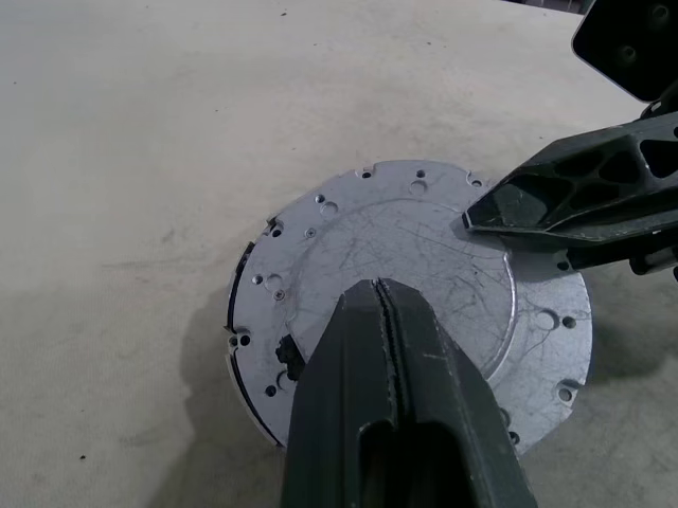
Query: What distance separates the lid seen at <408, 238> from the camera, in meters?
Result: Approx. 0.116m.
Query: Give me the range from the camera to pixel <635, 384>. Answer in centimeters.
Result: Approx. 13.9cm.
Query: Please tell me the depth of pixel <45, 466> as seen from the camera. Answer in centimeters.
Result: Approx. 11.0cm.
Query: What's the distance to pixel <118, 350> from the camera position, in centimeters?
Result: Approx. 13.2cm.
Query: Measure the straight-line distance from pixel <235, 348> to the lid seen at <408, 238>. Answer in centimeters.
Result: Approx. 5.6cm.
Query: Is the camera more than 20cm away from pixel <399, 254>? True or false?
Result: False.
